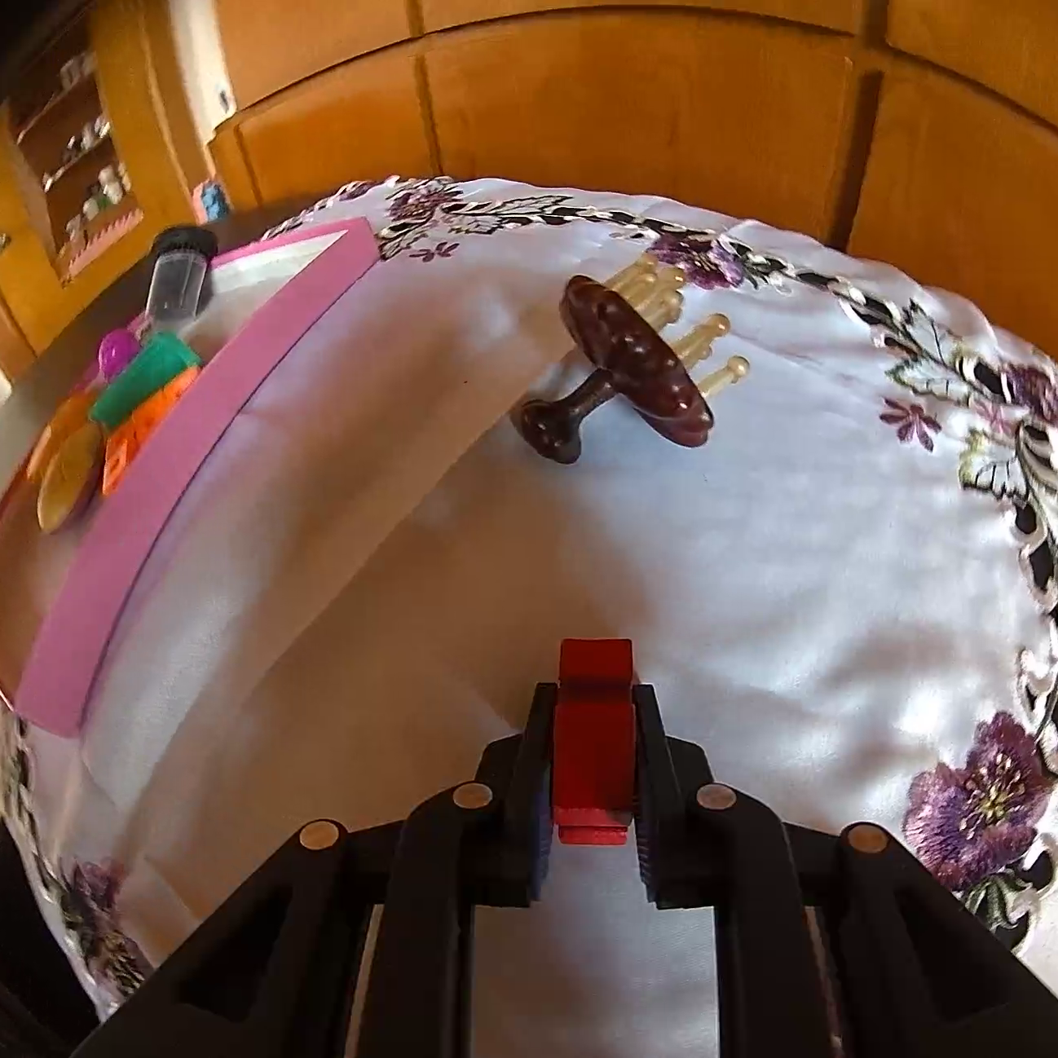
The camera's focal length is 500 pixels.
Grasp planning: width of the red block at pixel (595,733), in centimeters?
1.6 cm
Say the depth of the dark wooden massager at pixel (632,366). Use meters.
0.124 m
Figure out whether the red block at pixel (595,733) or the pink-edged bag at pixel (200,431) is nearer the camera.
The red block
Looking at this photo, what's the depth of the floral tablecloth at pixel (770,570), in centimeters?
14.1 cm
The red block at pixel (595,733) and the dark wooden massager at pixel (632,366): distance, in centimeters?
9.1 cm
